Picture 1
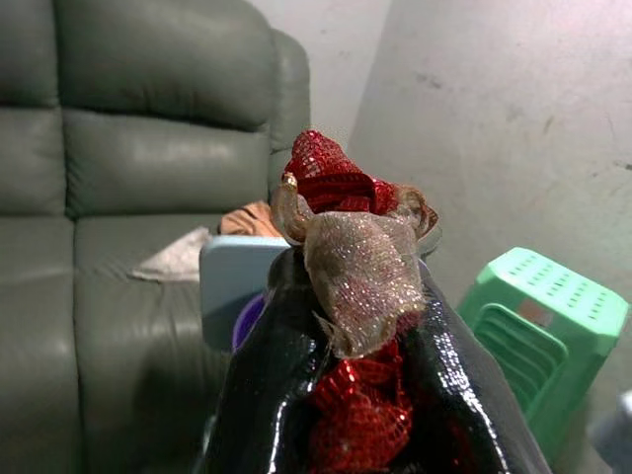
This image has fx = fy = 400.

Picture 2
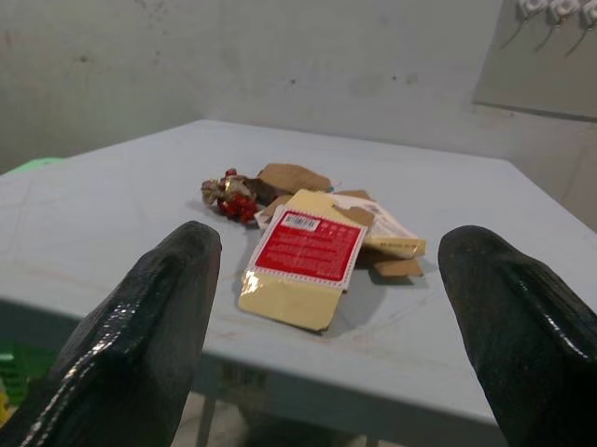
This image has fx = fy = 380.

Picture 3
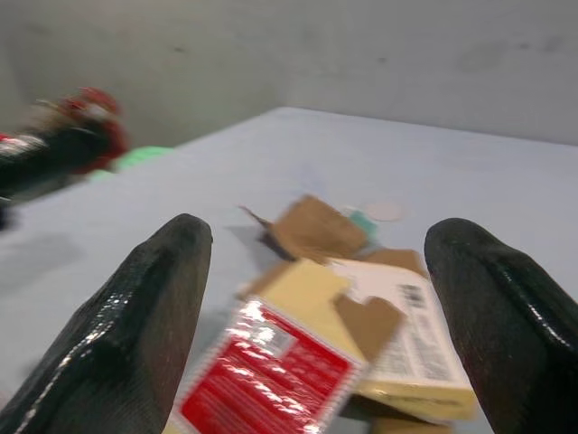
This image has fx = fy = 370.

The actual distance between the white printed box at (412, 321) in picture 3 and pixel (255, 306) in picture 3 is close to 10.6 cm.
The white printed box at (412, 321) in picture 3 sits 24.6 cm from the camera.
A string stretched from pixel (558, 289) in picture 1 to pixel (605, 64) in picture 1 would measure 56.0 cm.
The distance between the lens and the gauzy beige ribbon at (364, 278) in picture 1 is 6.3 cm.
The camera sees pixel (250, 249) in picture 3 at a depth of 36.0 cm.
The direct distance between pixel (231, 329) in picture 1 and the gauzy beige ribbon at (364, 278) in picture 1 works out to 58.9 cm.
